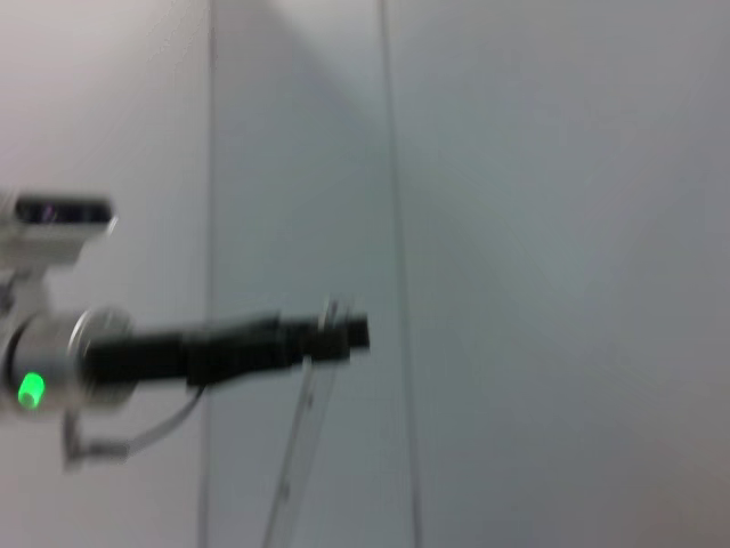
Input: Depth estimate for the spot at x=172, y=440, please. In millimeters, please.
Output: 934 mm.
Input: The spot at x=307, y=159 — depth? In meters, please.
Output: Its depth is about 0.903 m.
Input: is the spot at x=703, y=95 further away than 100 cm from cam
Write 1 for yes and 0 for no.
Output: 0
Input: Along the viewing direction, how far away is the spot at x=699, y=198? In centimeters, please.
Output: It's roughly 57.6 cm from the lens.
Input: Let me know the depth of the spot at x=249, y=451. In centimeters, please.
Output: 88.7 cm, roughly.
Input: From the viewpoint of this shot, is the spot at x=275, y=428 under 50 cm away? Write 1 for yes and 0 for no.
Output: 0
